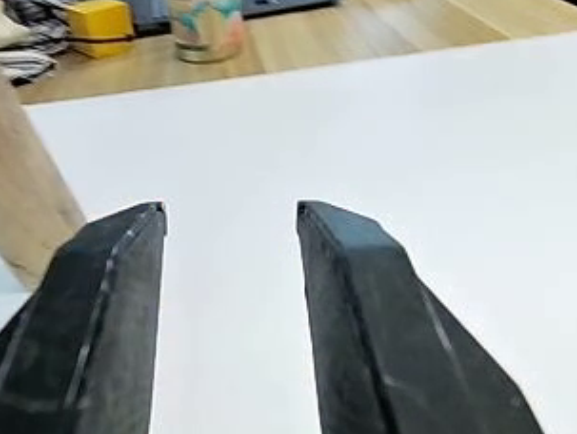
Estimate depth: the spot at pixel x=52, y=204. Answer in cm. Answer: Seen from the camera, the spot at pixel x=52, y=204 lies at a depth of 21.2 cm.
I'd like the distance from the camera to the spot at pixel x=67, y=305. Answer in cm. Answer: Looking through the camera, the spot at pixel x=67, y=305 is about 6.4 cm away.
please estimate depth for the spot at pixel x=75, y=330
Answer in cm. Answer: Looking through the camera, the spot at pixel x=75, y=330 is about 6.2 cm away.
